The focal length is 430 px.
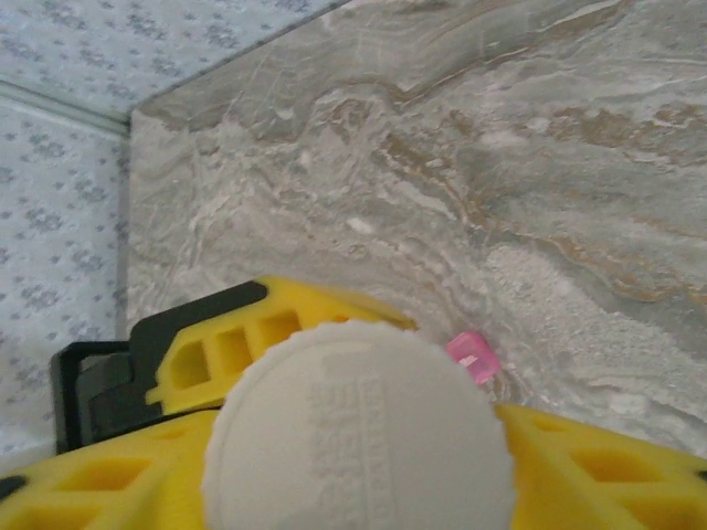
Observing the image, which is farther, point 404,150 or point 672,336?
point 404,150

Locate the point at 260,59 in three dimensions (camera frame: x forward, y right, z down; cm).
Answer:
(54.7, -12.1, -26.3)

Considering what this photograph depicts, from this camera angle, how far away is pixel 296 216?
493mm

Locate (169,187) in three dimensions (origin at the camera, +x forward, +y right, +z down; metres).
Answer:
(0.633, -0.273, -0.116)

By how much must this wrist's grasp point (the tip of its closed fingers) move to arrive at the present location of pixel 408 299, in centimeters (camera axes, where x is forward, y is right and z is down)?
(31.6, 4.9, -0.3)

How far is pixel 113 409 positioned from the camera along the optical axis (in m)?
0.109

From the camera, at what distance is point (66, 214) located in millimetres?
676

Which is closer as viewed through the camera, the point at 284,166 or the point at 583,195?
the point at 583,195

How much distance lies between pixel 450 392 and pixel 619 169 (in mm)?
331

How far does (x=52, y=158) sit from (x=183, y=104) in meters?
0.234

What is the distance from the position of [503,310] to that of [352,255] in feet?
0.526

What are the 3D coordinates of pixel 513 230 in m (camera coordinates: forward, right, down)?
(0.361, 0.133, -0.030)

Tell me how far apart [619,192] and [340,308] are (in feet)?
0.994

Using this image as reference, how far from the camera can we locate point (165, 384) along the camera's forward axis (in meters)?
0.106

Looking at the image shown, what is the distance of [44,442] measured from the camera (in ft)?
2.043

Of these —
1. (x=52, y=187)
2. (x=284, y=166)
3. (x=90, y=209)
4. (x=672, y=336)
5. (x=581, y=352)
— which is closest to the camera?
(x=672, y=336)

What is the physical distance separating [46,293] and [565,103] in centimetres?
72.0

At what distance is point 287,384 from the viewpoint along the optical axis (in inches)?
2.43

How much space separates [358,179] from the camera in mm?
451

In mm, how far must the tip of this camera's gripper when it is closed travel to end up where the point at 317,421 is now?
37

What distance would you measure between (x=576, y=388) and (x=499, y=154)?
200 millimetres

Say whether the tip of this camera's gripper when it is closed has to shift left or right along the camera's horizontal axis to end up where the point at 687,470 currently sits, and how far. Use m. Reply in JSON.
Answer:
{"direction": "right", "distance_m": 0.048}

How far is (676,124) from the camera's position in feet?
0.998

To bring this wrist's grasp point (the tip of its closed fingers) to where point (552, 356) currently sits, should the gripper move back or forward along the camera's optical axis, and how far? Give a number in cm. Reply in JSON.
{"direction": "forward", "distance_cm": 24.4}

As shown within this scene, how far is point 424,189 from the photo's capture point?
408 millimetres

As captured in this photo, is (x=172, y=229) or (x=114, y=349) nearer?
(x=114, y=349)

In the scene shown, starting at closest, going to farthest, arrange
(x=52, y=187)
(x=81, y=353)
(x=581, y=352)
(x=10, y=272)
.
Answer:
1. (x=81, y=353)
2. (x=581, y=352)
3. (x=10, y=272)
4. (x=52, y=187)
